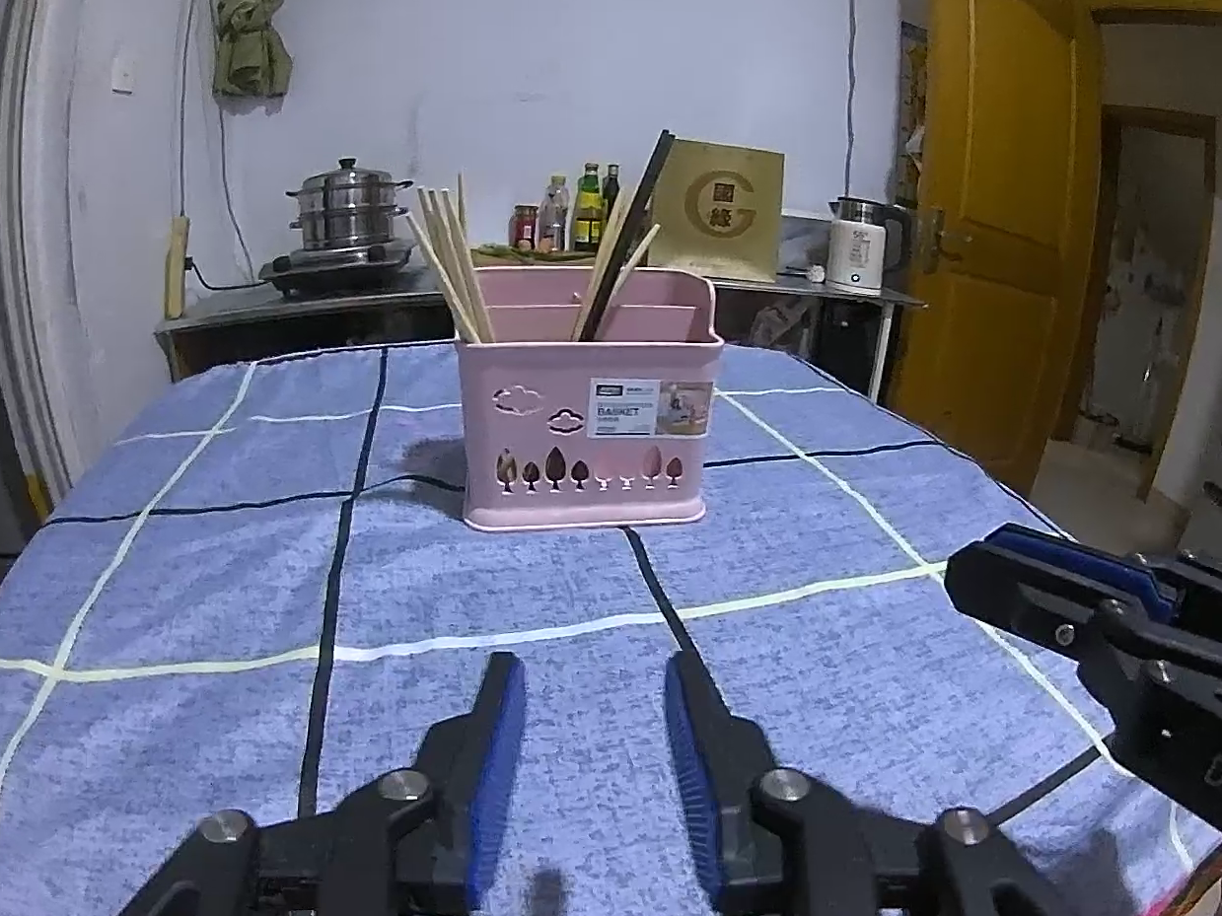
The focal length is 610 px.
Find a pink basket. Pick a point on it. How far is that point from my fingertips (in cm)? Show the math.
Where the fingertips would meet: at (599, 670), depth ~ 13.1 cm
Pink basket: at (576, 434), depth ~ 33.2 cm
Forward = object depth - fingertip depth = 33.2 - 13.1 = 20.1 cm
Right of the fingertips ~ -1.3 cm
Down from the fingertips ~ -7.8 cm
Distance = sqrt(forward**2 + right**2 + down**2) = sqrt(20.1**2 + (-1.3)**2 + (-7.8)**2) = 21.6 cm
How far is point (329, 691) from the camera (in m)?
0.229
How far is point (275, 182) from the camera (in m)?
1.353
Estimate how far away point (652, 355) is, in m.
0.314
